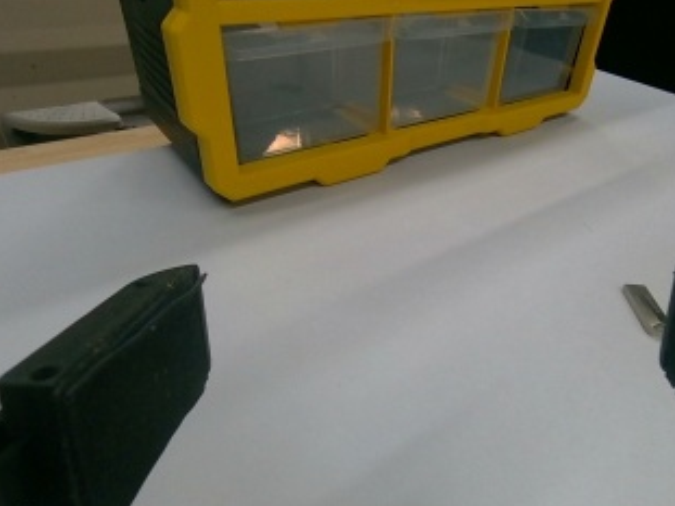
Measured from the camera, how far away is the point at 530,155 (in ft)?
1.28

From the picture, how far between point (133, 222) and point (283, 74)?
12.9 centimetres

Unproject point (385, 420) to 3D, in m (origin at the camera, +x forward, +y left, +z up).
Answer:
(0.187, -0.019, -0.067)

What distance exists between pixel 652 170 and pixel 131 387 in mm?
433

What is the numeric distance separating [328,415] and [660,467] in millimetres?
129

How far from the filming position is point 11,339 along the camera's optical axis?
0.733 ft

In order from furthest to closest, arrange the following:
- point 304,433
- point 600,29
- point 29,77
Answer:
point 29,77, point 600,29, point 304,433

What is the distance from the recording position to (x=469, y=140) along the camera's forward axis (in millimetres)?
413

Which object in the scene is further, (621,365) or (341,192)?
(341,192)

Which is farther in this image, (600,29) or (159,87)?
(600,29)

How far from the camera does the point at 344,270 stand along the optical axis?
0.26 m

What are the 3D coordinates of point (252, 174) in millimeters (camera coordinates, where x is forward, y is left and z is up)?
(301, 52, 49)

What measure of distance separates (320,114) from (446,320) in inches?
6.68

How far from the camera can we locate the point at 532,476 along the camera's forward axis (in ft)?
0.54

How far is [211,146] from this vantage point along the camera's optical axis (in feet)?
0.91

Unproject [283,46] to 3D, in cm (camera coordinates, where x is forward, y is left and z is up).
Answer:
(27.0, 3.0, 11.7)

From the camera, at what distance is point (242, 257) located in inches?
10.72

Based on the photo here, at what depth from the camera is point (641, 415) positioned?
185mm

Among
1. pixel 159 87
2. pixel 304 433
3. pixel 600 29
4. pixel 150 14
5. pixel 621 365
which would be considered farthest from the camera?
pixel 600 29

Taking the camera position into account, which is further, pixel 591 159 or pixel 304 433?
pixel 591 159

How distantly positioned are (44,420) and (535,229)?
0.29 meters

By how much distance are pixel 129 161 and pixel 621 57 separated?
4.587 ft

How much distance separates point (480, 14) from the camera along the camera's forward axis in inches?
13.48
